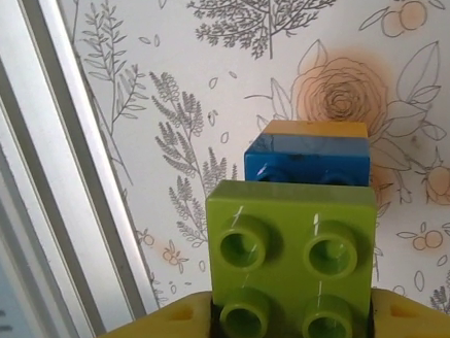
Q1. Given the blue brick at pixel column 308, row 165 and the orange brick at pixel column 316, row 129, which one is farther from the end-effector's fingertips?
A1. the orange brick

Q2. As seen in the frame, should the blue brick at pixel column 308, row 165 be carried up or down to reach the green brick at pixel column 292, row 274?
A2. down

Q3. The orange brick at pixel column 316, row 129 stays put while the green brick at pixel column 292, row 274 is moved to it. Is that move closer to the camera or farther from the camera?
A3. farther

